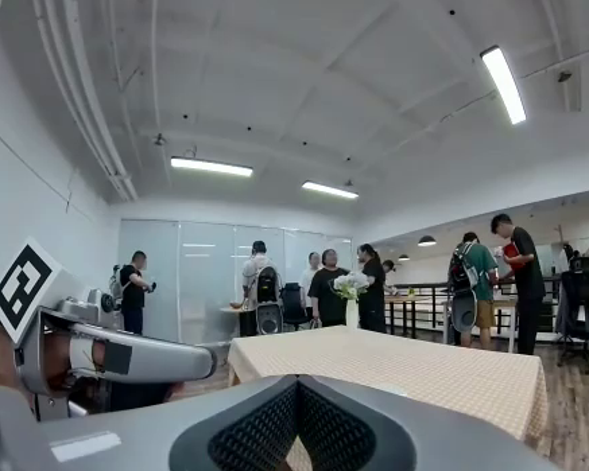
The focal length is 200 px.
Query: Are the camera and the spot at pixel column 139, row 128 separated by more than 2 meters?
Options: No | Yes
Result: Yes
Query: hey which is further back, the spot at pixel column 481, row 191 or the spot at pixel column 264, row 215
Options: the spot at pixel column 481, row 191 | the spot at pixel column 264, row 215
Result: the spot at pixel column 264, row 215
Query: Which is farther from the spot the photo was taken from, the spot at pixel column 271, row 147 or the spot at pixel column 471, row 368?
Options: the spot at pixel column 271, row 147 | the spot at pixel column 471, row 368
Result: the spot at pixel column 271, row 147
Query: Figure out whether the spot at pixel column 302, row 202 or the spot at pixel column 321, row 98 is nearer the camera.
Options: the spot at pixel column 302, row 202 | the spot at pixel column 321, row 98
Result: the spot at pixel column 321, row 98
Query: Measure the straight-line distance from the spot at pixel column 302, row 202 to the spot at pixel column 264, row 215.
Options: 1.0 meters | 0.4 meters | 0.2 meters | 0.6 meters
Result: 1.0 meters
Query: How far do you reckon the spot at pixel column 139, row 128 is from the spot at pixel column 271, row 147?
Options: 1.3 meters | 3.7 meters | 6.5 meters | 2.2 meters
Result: 2.2 meters
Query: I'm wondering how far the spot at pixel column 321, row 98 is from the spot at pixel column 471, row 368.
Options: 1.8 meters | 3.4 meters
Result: 3.4 meters
